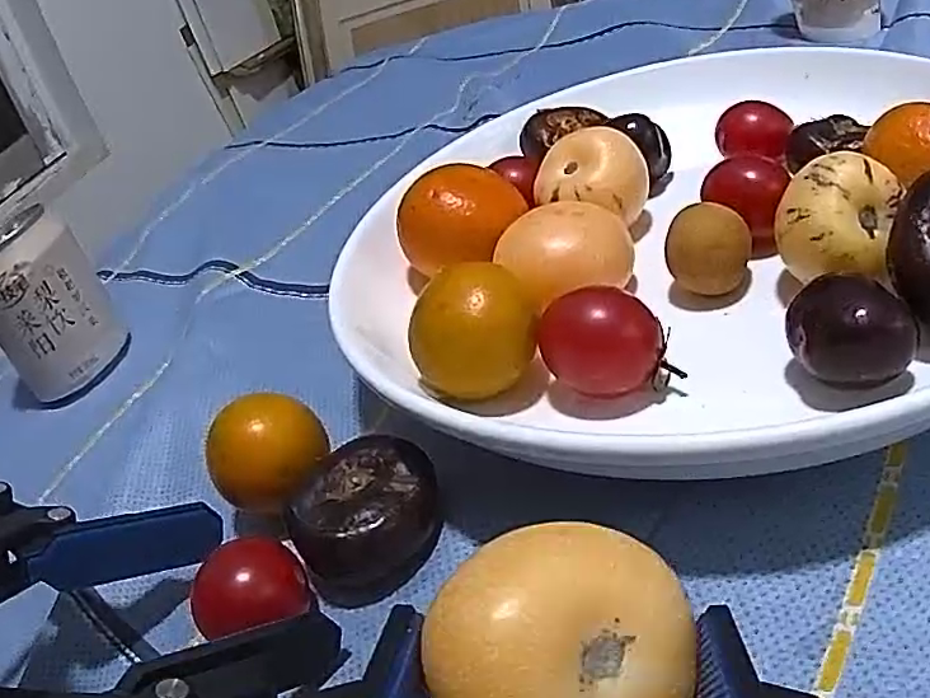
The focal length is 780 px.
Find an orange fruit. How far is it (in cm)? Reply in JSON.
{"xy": [456, 214], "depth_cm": 24.8}
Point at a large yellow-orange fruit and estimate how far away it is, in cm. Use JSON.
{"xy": [562, 632], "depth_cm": 10.7}
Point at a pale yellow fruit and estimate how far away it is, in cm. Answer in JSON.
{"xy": [837, 214], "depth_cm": 19.3}
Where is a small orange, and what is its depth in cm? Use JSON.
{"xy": [915, 139], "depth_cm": 20.2}
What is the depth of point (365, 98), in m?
0.565
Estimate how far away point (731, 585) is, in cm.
16.8
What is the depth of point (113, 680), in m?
0.194
